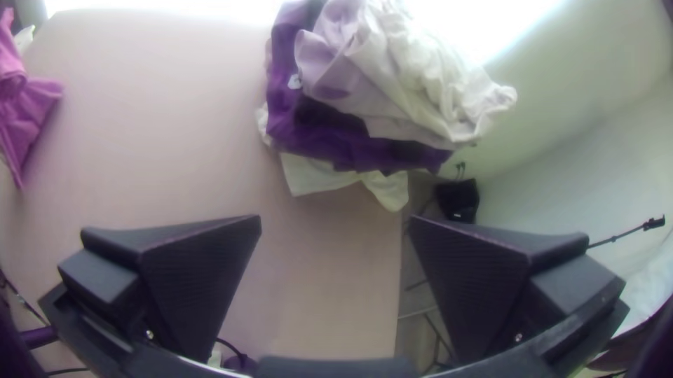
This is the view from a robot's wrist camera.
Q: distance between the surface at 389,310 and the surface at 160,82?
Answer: Roughly 0.577 m
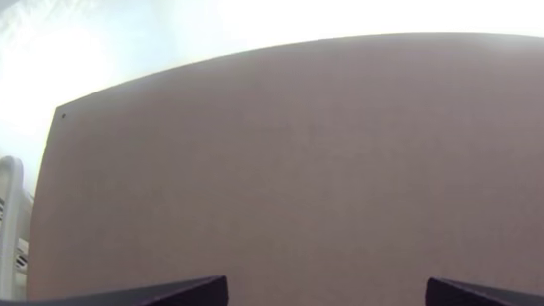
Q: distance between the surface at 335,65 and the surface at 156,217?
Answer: Roughly 0.278 m
